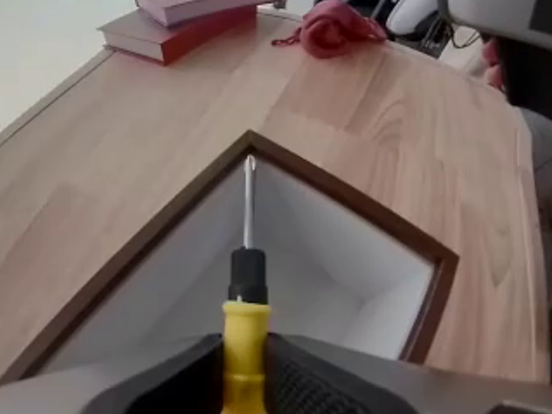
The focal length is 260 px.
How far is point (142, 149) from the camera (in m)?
0.27
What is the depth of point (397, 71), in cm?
35.4
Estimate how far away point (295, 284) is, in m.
0.19
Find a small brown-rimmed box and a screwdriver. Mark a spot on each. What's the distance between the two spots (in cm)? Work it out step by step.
Small brown-rimmed box: at (435, 284), depth ≈ 9.9 cm
Screwdriver: at (241, 380), depth ≈ 10.1 cm
Offset across the image ≈ 9.6 cm
Depth offset = 10.1 − 9.9 = 0.2 cm
Straight-line distance = √(offset across the image² + depth offset²) = √(9.6² + 0.2²) = 9.6 cm
